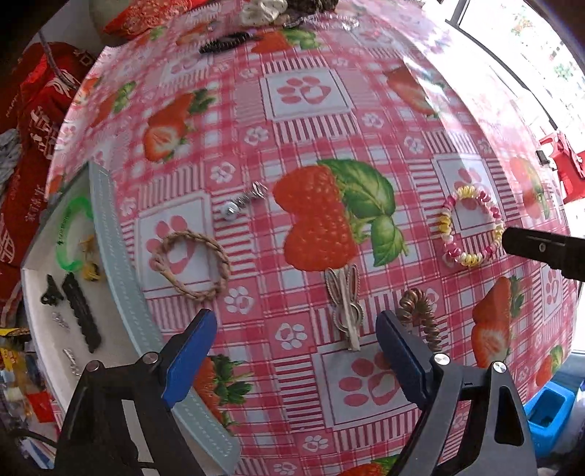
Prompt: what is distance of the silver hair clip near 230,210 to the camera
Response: Depth: 5.8 inches.

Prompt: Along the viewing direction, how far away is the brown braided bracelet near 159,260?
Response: The brown braided bracelet near 159,260 sits about 5.8 inches away.

